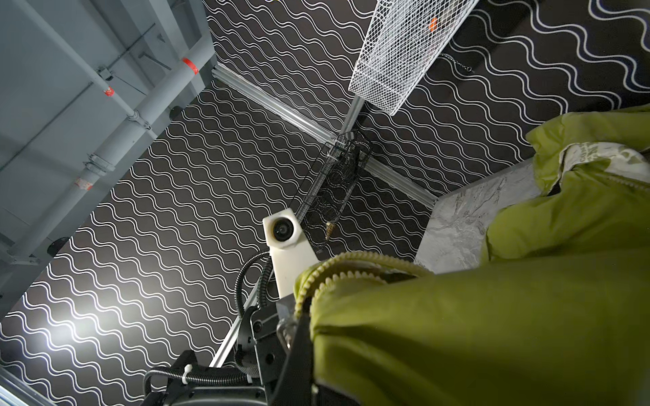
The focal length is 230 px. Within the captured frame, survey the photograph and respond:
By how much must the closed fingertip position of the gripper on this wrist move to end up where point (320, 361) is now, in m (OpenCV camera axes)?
(0.003, -0.005, -0.027)

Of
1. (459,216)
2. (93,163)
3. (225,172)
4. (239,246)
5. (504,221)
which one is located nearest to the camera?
(504,221)

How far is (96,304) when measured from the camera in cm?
63.5

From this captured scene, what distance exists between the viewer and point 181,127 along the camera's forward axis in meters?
0.803

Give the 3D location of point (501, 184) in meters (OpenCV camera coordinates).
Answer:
(0.438, -0.030, 0.529)

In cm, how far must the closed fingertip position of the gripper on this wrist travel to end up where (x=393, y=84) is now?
40.1

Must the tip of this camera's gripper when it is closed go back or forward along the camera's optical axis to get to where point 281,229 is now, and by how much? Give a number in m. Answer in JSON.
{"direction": "forward", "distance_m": 0.125}

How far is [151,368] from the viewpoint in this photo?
0.615 metres

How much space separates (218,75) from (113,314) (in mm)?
809

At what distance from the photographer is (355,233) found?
2.612 feet

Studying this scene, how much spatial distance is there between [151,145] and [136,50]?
9.126 ft

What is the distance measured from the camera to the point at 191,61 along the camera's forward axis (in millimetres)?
2310

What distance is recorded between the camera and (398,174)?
843 millimetres

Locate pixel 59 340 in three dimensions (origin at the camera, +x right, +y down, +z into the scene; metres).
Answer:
(-0.675, 0.356, 0.603)

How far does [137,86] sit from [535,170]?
139.91 inches

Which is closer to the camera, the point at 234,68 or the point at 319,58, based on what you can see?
the point at 319,58

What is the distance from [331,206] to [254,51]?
1.760 feet

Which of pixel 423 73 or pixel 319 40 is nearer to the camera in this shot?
pixel 423 73

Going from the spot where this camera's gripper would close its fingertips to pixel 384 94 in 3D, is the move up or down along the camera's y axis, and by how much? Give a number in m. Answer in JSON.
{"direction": "up", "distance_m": 0.228}

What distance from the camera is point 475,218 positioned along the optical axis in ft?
1.822

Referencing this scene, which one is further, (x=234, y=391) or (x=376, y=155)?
(x=376, y=155)

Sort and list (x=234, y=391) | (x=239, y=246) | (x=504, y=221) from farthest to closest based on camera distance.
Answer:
(x=239, y=246)
(x=504, y=221)
(x=234, y=391)

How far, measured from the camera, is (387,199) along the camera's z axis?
84.8 centimetres

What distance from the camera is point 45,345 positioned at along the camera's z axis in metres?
0.597

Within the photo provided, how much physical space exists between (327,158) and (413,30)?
1.622 feet

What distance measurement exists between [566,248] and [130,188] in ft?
3.332

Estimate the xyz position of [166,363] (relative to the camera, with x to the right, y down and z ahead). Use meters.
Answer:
(-0.404, 0.427, 0.623)
